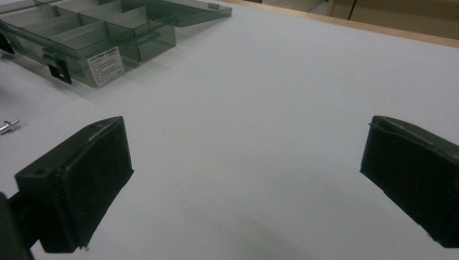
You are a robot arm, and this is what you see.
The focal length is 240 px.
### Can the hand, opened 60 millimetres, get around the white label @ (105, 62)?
yep

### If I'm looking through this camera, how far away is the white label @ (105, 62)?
230 millimetres

